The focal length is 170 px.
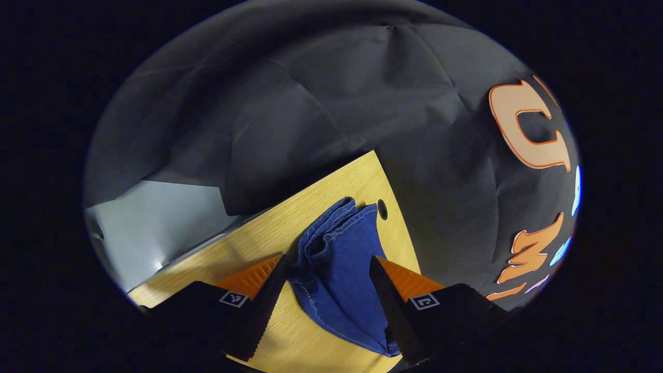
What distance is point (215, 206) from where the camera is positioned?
1.987 feet

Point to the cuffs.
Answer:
(331, 227)

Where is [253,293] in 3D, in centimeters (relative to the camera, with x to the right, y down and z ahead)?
(-5.0, 7.5, 7.7)

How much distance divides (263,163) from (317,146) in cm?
18.8

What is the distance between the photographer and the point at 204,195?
1.871ft

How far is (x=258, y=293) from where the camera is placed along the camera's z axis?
7.9 centimetres

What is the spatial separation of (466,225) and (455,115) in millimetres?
381

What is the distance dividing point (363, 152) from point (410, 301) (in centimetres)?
47.8

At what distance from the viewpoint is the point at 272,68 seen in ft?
0.876

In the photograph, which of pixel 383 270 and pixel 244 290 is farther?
pixel 383 270

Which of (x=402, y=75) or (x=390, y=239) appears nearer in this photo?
(x=402, y=75)

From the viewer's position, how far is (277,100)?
0.360 metres

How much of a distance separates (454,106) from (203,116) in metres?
0.658

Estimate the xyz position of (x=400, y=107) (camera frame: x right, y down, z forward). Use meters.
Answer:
(0.183, -0.248, 0.364)

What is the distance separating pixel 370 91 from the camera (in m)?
0.355

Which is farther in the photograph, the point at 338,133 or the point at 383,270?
the point at 338,133

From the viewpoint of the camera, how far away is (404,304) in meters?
0.066

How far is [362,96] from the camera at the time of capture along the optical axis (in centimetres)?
37.0
